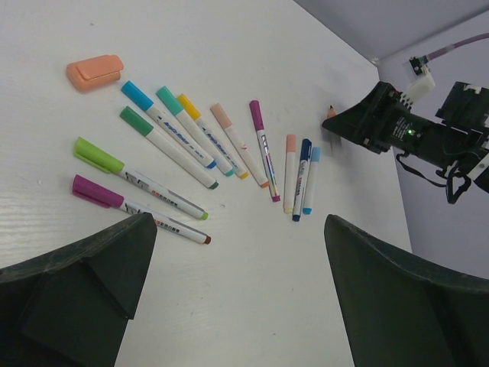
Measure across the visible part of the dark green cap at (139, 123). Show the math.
True span ≈ 3.1 cm
Edges: (122, 110), (149, 132)
Span in pixels = √((149 - 122)² + (132 - 110)²) = 35 px
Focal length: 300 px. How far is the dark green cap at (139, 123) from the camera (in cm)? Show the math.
Distance = focal length × true span / span in pixels = 300 × 3.1 / 35 = 26.6 cm
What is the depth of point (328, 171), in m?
0.525
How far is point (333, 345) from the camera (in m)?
0.439
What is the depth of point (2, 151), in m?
0.211
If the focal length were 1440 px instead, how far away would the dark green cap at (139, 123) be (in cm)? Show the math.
Distance = focal length × true span / span in pixels = 1440 × 3.1 / 35 = 127.5 cm
